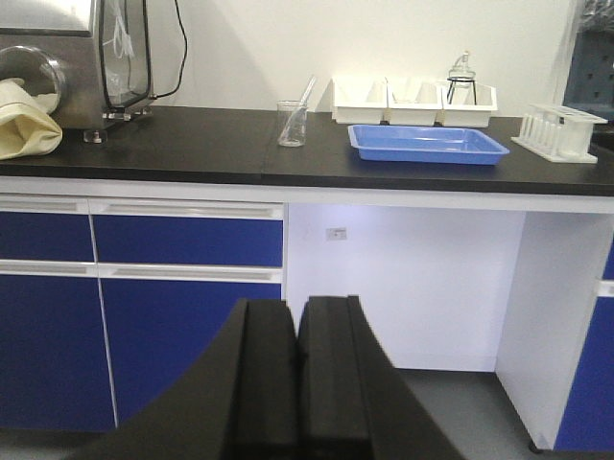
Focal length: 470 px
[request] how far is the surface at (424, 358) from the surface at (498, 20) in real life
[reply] Roughly 107.6 cm in a straight line.
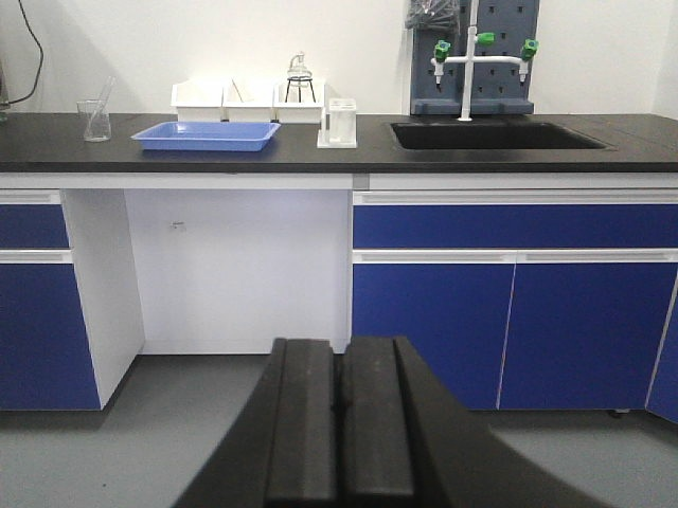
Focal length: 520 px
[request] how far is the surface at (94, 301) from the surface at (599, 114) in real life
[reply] Roughly 170.8 cm in a straight line.
